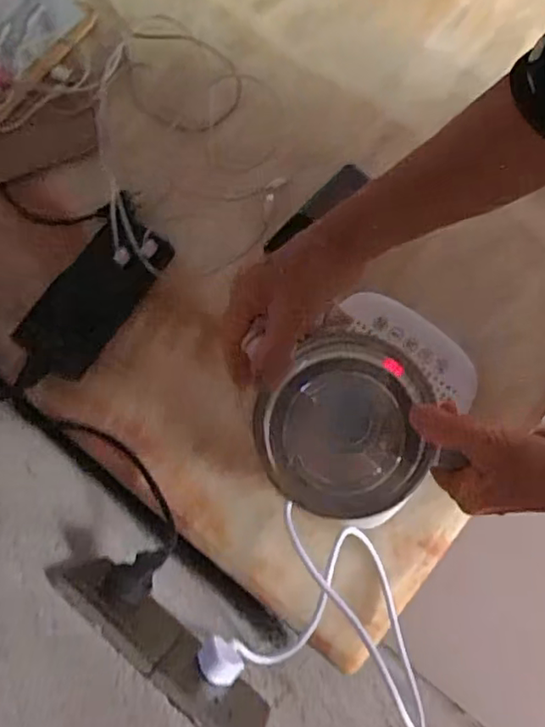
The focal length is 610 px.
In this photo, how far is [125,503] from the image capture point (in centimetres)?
63.2

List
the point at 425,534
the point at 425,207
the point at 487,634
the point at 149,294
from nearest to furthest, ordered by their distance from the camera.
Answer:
the point at 425,207 → the point at 425,534 → the point at 149,294 → the point at 487,634

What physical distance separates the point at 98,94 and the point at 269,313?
1.396 feet

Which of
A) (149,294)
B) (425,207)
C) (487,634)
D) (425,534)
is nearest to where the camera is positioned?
(425,207)

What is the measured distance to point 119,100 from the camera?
26.59 inches

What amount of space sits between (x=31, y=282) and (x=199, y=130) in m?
0.247

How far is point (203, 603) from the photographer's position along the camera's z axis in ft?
1.941

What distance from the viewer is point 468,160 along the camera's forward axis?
337 millimetres

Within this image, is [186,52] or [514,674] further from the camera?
[514,674]

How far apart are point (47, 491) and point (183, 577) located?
0.497 ft

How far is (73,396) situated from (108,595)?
0.244m

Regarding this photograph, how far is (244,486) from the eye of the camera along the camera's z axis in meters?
0.606

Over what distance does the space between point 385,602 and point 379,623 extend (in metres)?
0.026

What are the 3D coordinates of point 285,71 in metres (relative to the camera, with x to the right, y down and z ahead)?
(0.015, -0.333, 0.674)

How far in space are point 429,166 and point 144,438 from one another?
1.330 feet

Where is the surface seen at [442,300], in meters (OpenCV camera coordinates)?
(0.184, -0.069, 0.642)

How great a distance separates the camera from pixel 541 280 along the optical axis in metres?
0.622

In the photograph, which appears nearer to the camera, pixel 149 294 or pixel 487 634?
pixel 149 294

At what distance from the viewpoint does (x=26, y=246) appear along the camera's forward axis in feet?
2.243

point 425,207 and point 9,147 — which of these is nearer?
point 425,207

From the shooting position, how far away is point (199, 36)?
0.669 meters

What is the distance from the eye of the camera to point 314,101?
2.187 ft

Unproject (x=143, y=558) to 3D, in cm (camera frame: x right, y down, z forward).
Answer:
(-9.6, 14.8, 48.4)
